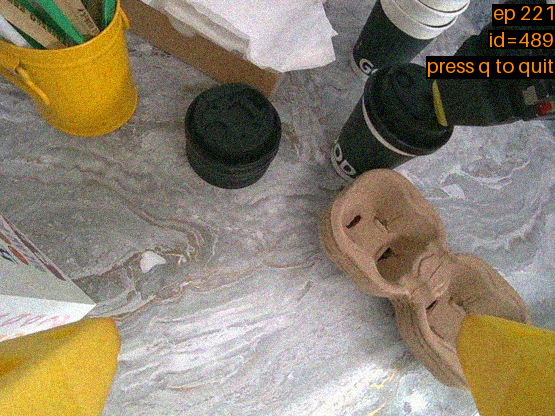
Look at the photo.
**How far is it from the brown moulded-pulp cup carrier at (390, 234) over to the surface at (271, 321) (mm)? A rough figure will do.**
148

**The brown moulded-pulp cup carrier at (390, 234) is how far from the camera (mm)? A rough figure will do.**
350

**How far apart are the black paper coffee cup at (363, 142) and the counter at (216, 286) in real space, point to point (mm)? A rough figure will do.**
190

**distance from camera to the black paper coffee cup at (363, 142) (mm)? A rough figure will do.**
314

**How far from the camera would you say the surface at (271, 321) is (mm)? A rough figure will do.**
321

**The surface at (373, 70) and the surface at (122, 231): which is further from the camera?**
surface at (373, 70)

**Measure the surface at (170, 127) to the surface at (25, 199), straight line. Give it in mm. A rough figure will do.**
144

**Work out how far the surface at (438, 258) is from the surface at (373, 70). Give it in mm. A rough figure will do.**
243

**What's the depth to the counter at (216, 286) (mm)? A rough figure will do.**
317

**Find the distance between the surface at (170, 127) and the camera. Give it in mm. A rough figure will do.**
352

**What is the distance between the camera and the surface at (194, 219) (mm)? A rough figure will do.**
330

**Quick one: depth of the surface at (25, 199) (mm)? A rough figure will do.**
296

